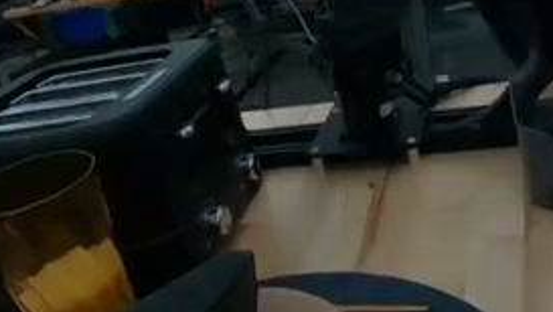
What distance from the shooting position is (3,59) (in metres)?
4.226

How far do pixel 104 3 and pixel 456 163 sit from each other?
273.2 cm

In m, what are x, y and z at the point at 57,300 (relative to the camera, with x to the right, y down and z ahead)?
(-0.147, 0.099, 0.472)

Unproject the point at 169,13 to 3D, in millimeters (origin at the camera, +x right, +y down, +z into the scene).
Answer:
(-563, -774, 3697)

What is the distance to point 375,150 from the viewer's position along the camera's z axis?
0.727 m

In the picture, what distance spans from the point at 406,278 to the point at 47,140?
30.1 centimetres

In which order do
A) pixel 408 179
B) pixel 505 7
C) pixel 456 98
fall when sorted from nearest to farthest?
pixel 505 7 < pixel 408 179 < pixel 456 98

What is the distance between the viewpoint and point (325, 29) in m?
0.667

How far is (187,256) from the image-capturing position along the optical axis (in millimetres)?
592

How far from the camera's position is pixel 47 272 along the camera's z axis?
0.462 meters

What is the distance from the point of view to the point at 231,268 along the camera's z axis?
0.097 m

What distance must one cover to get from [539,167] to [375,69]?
211 mm

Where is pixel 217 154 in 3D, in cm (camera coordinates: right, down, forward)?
(-5.4, -0.1, 65.5)

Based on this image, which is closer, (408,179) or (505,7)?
(505,7)

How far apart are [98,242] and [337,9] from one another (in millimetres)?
331

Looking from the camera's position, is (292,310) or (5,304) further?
(5,304)

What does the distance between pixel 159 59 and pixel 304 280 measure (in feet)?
0.952

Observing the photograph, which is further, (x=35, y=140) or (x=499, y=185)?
(x=499, y=185)

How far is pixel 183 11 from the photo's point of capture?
12.367ft

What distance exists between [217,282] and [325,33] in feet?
1.959

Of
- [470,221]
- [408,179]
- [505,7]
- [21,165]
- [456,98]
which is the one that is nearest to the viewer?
[505,7]

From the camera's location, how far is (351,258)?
0.577 metres

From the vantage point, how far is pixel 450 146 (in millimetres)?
717
